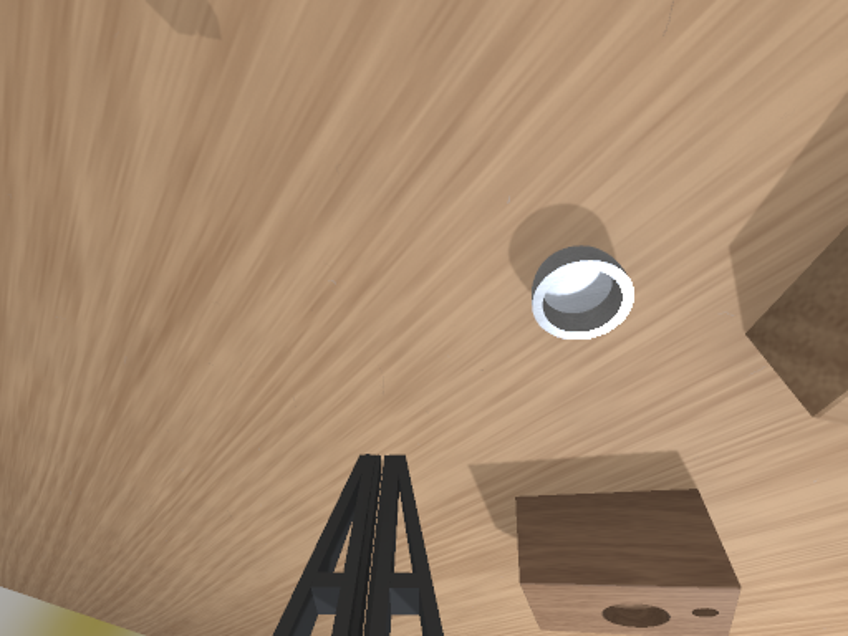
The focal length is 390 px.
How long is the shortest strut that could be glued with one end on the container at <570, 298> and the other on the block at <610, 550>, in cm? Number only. 13.4
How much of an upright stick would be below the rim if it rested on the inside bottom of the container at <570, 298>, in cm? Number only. 1.1
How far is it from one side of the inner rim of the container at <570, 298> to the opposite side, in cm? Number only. 2.7
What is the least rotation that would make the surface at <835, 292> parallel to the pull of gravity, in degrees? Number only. 0
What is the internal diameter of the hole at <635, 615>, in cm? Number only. 3.4
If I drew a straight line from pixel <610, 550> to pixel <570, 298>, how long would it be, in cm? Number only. 14.9
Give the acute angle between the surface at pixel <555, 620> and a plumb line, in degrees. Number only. 90
